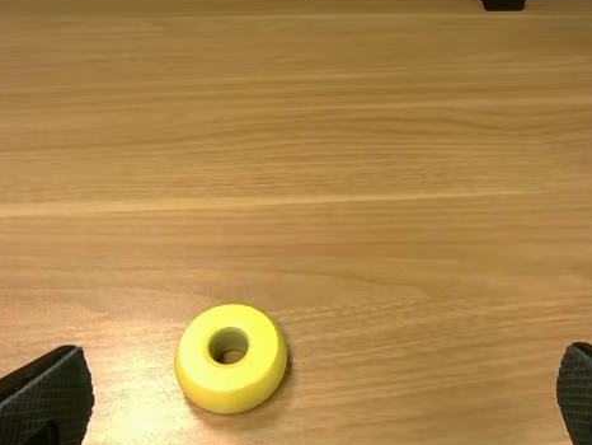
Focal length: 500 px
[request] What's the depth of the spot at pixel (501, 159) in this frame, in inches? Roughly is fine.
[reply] 14 in
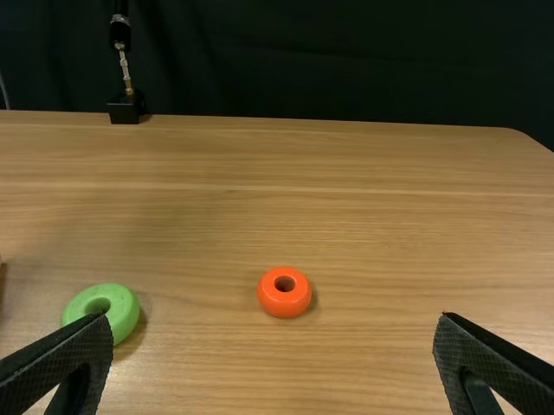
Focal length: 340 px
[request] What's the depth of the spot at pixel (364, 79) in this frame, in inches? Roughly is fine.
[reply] 26 in
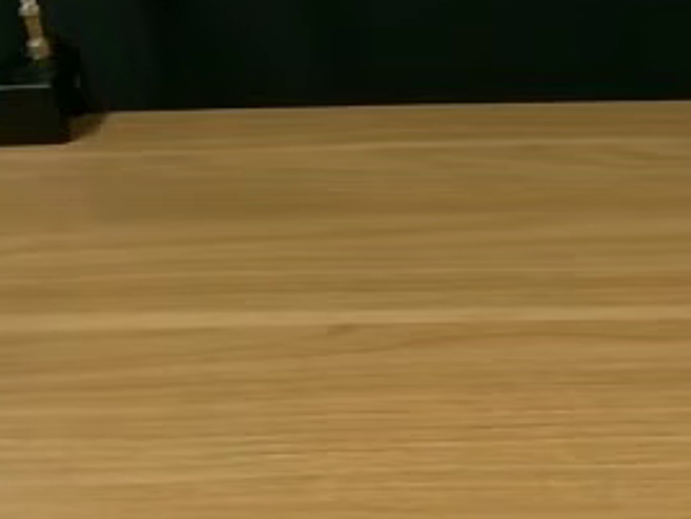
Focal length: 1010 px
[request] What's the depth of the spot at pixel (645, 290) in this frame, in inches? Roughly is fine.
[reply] 17 in
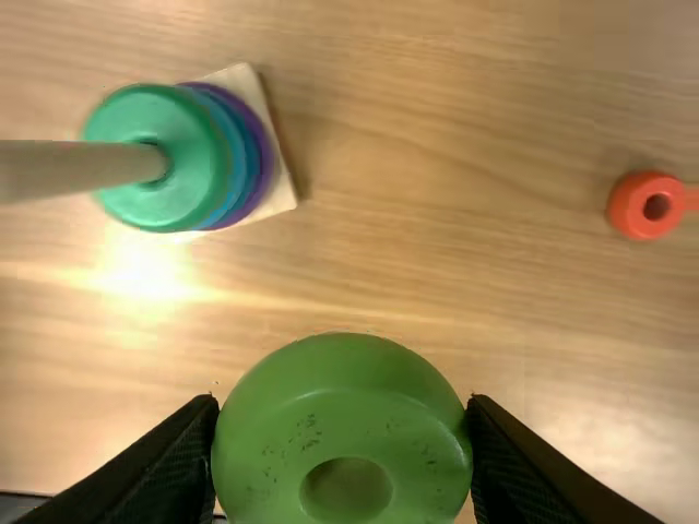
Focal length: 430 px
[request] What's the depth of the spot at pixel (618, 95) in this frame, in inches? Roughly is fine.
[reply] 10 in
